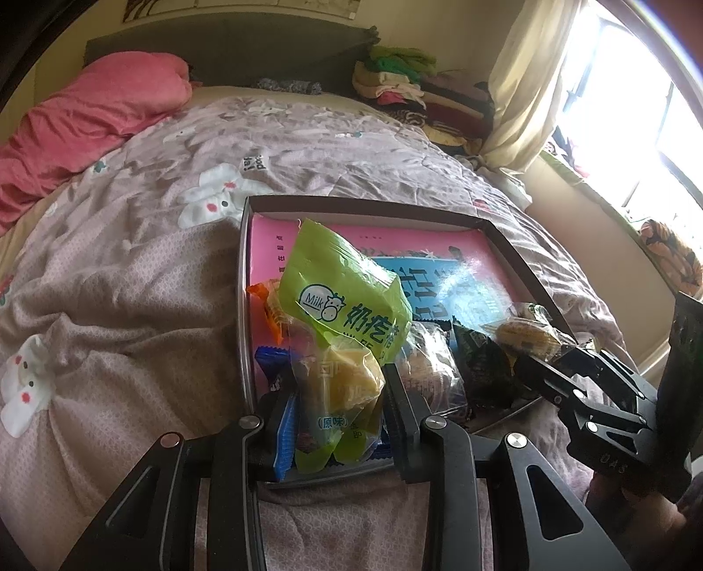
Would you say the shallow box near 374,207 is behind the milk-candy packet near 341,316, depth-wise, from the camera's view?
Yes.

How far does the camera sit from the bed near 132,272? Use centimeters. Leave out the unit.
14.2

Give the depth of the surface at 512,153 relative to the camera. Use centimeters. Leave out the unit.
126.6

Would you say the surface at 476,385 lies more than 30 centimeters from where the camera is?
No.

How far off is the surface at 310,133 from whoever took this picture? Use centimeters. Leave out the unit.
51.9

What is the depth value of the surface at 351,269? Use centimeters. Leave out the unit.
10.3

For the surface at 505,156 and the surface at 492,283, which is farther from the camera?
surface at 505,156

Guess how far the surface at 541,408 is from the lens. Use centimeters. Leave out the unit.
17.4

